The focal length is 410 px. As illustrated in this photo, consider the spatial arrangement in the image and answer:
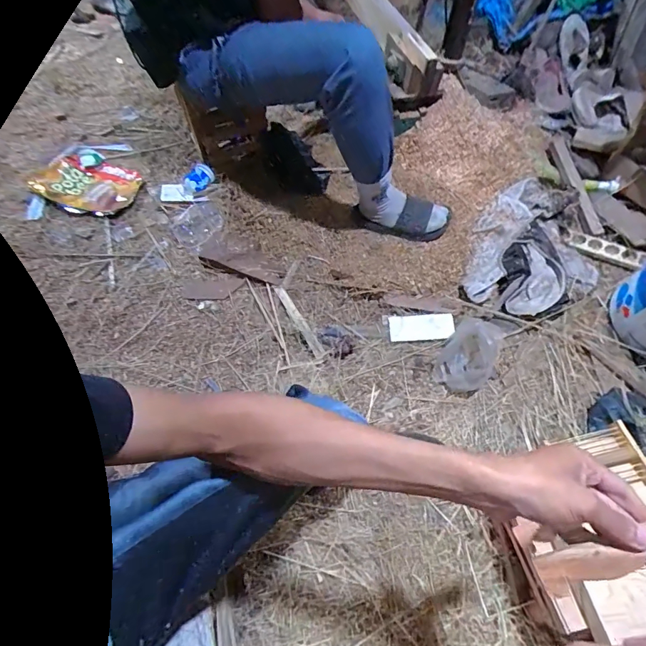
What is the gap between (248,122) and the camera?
1122 mm

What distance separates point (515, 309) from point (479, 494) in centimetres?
78.3

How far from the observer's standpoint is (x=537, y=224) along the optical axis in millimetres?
1104

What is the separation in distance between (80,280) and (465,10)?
131.8 cm

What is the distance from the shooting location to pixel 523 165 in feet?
4.075

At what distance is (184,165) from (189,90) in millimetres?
214

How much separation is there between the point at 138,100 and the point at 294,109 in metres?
0.490

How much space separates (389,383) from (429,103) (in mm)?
870

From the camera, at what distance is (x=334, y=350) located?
0.956 metres

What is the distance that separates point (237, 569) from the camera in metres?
0.734

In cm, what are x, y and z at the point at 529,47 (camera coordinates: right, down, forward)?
(79.0, -105.5, 156.6)

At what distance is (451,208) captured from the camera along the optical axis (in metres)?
1.187

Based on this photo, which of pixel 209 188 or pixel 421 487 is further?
pixel 209 188

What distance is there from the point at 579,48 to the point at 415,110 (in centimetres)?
77.2

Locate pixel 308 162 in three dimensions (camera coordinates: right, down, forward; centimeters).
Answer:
(-4.4, -48.6, 124.3)

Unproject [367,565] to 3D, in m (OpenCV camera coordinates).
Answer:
(0.079, 0.432, 0.729)

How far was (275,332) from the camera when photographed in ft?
3.256

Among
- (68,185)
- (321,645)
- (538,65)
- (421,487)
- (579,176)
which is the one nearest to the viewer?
(421,487)

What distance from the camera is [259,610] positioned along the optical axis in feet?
2.299

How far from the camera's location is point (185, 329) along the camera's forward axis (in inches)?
38.76

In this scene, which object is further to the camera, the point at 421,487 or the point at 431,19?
the point at 431,19

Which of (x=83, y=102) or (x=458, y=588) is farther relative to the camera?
(x=83, y=102)

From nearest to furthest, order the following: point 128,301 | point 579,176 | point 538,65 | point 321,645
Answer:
point 321,645 < point 128,301 < point 579,176 < point 538,65
